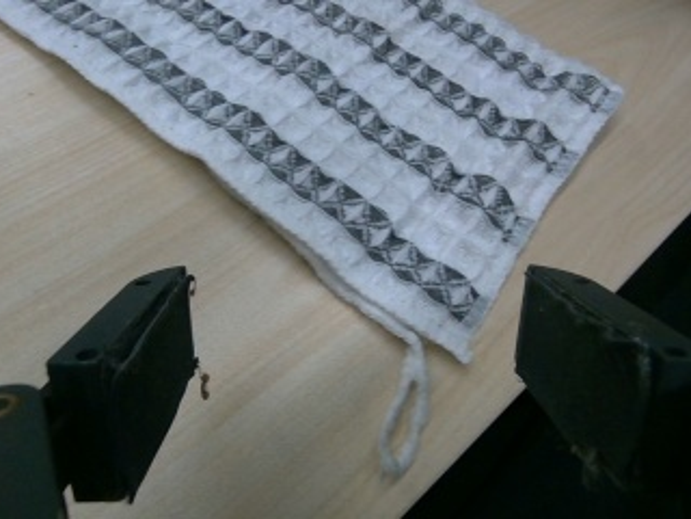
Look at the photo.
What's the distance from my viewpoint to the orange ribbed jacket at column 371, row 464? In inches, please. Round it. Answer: I can't find the orange ribbed jacket in this picture.
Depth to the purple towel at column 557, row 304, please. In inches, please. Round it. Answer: I'd need a view that shows the purple towel, and this one doesn't.
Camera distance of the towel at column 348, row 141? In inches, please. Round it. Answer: About 6 in.
